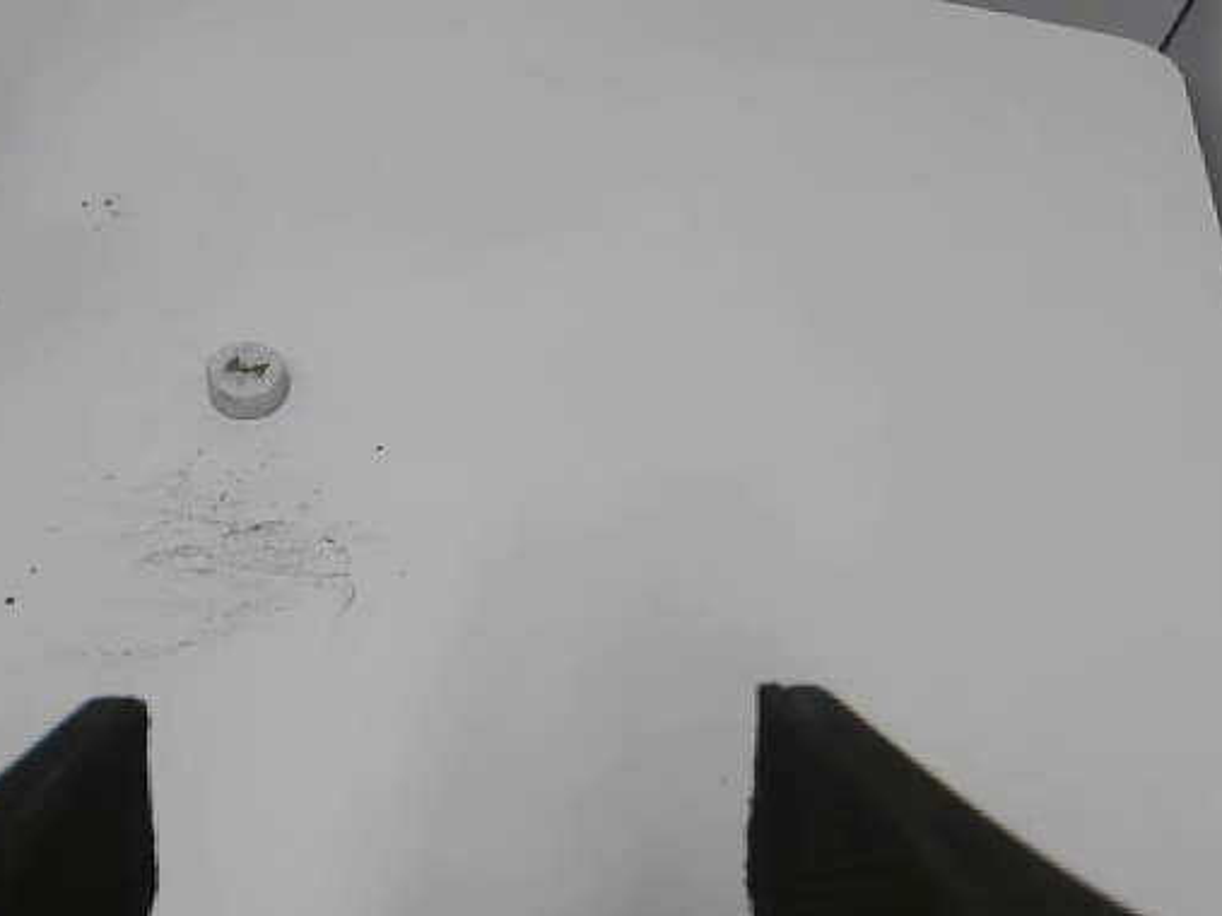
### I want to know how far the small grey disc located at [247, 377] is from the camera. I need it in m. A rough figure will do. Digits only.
0.45

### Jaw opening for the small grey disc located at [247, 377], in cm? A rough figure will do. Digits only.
3

